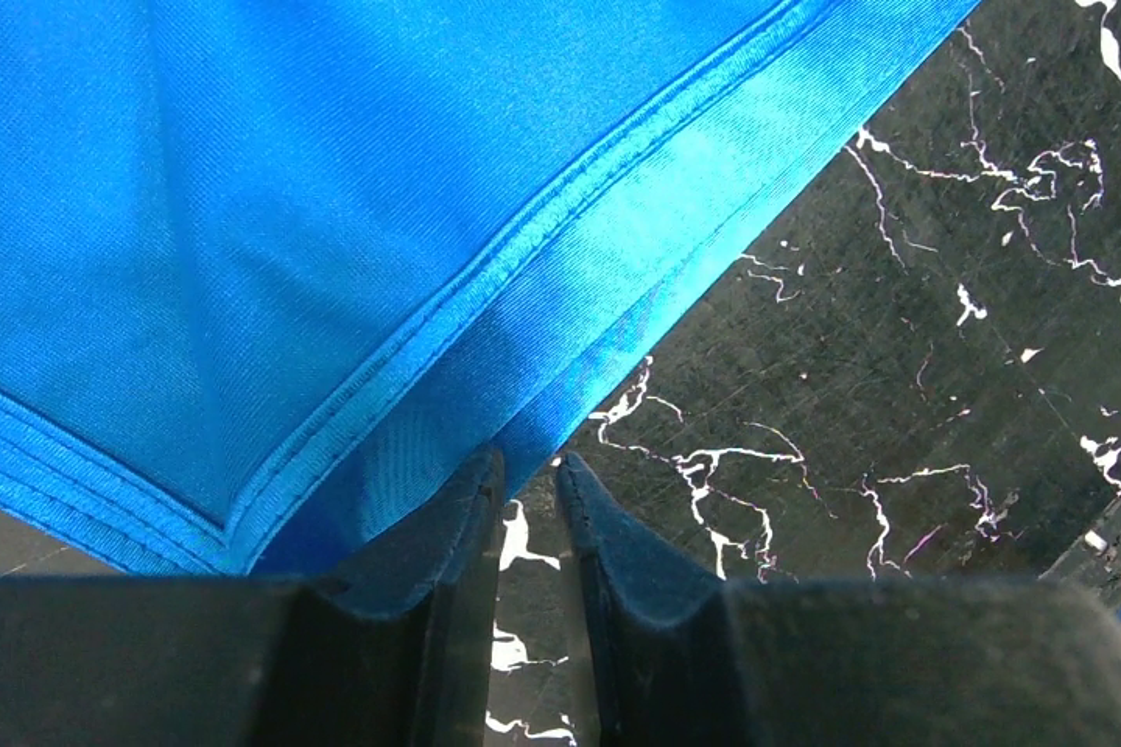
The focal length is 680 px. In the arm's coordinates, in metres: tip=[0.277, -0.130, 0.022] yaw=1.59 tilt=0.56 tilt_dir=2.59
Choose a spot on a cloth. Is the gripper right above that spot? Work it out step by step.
Cloth: at (309, 234)
Spot straight below the gripper: (526, 459)
Error right in the image ≈ -0.039 m
Error up in the image ≈ 0.052 m
Image right, in the arm's axes = (cos(yaw), sin(yaw)) = (cos(1.59), sin(1.59)) = (-0.019, 1.000)
Image up, in the arm's axes = (-sin(yaw), cos(yaw)) = (-1.000, -0.019)
Move = error right × image right + error up × image up = -0.039 × (-0.019, 1.000) + 0.052 × (-1.000, -0.019) = (-0.051, -0.040) m
New position = tip + move = (0.277, -0.130) + (-0.051, -0.040) = (0.226, -0.170) m
Length of the move = √((-0.051)² + (-0.040)²) = 0.065 m
Lined up (within 0.02 m)? 0.065 ≥ 0.02, so no
